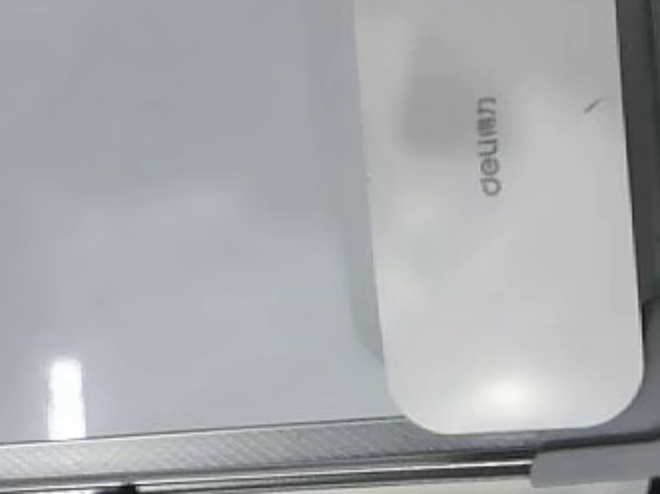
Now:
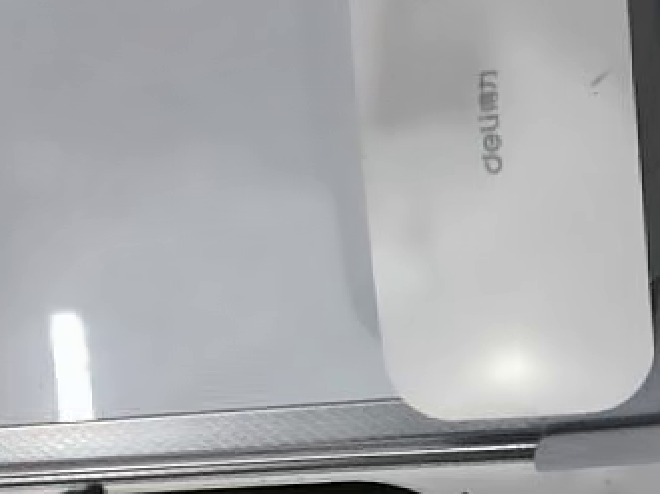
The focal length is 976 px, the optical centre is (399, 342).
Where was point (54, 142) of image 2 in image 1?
[73, 170]
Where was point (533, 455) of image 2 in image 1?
[528, 471]
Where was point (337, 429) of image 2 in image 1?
[339, 446]
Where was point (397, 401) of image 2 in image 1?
[400, 419]
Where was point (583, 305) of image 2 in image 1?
[576, 323]
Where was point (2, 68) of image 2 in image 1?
[26, 101]
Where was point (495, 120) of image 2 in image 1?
[493, 145]
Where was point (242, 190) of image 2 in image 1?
[251, 216]
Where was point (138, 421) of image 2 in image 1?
[146, 438]
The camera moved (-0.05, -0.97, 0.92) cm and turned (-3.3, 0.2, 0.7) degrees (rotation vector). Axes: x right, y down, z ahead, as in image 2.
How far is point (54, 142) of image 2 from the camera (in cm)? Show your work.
Same point in image 1: (73, 170)
Lens distortion: small
With the camera's turn undone = (73, 170) rotated by (3.3, -0.2, -0.7) degrees = (63, 115)
Disparity in y = 115 - 142 = -27 px
Pixels from centre = 115 - 342 = -227 px
Depth = (focal length * move down - pixels from centre * move ahead) / disparity = (976 * (-0.97) - (-227) * 0.92) / (-27) = (-946.72 - (-208.84)) / (-27) = -737.88 / (-27) = 27.3 cm
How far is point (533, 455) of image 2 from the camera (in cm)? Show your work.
Same point in image 1: (528, 471)
Lens distortion: small
With the camera's turn undone = (528, 471) rotated by (3.3, -0.2, -0.7) degrees = (525, 413)
Disparity in y = 413 - 455 = -42 px
Pixels from centre = 413 - 342 = 71 px
Depth = (focal length * move down - pixels from centre * move ahead) / disparity = (976 * (-0.97) - 71 * 0.92) / (-42) = (-946.72 - 65.32) / (-42) = -1012.04 / (-42) = 24.1 cm
